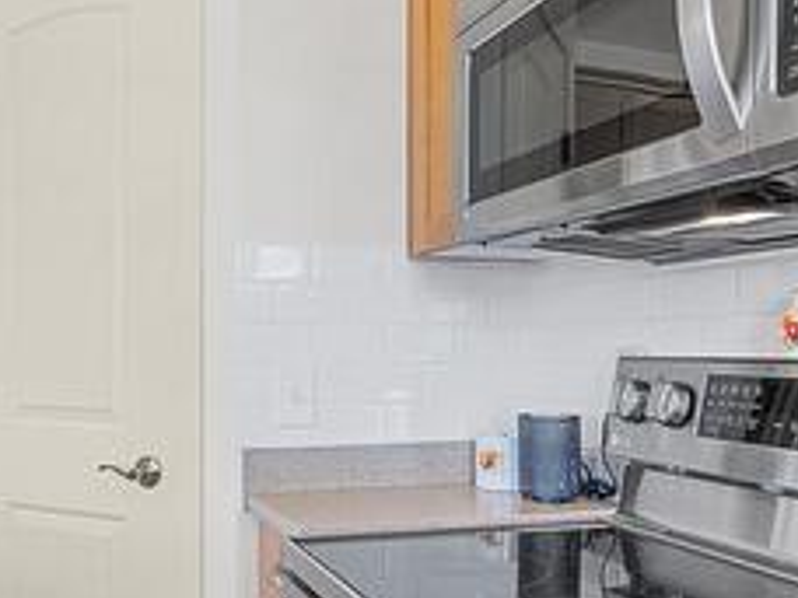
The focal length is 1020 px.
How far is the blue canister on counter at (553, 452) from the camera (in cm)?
181.0
